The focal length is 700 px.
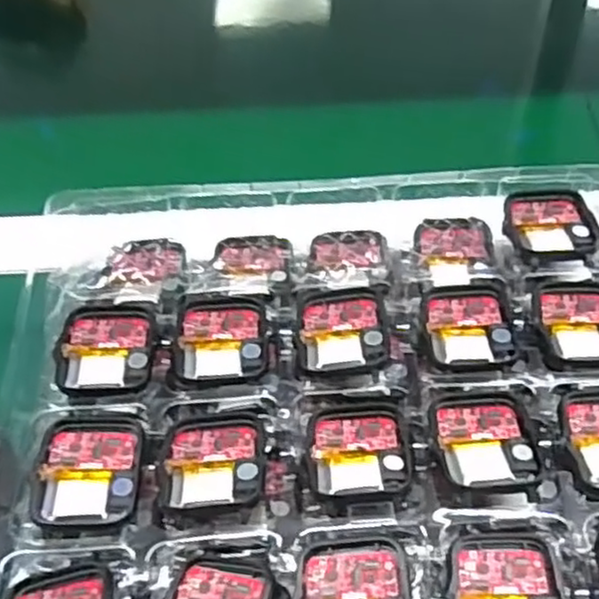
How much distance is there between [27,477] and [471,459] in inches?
6.39

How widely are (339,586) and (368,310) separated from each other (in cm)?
11.7

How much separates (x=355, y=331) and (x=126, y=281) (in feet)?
0.352

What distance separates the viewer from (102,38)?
1.253m

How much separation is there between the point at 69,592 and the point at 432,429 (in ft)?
0.453

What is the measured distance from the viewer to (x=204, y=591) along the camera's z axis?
23.0 centimetres

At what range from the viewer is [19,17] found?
112.2cm

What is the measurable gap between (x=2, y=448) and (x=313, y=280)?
0.142 m

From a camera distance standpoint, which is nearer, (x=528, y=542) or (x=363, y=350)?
(x=528, y=542)

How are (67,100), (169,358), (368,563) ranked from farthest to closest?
1. (67,100)
2. (169,358)
3. (368,563)

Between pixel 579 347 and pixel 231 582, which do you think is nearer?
pixel 231 582

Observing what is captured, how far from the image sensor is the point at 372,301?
30.0 centimetres

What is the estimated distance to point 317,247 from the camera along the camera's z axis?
1.107ft

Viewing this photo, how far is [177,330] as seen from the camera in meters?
0.301

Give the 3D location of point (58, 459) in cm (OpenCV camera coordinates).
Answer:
(-9.0, 6.0, 26.4)

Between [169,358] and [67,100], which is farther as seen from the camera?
[67,100]

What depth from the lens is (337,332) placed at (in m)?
0.292

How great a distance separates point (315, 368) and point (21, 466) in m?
0.116

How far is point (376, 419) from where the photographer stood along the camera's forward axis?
10.49 inches

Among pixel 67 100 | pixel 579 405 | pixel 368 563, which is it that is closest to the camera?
pixel 368 563

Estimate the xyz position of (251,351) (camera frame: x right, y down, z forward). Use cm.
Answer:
(-1.9, 2.2, 28.9)

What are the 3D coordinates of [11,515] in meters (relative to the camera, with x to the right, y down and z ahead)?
(-0.103, 0.078, 0.252)

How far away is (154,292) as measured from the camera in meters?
0.322
